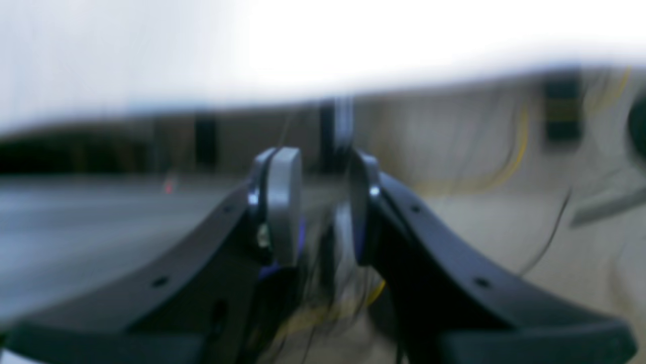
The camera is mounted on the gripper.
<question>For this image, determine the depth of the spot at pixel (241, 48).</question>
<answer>0.207 metres, roughly.</answer>
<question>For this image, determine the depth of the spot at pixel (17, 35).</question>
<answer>0.272 metres, roughly.</answer>
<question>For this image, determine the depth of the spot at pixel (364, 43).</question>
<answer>0.182 metres, roughly.</answer>
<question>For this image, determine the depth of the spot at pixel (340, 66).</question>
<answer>0.187 metres, roughly.</answer>
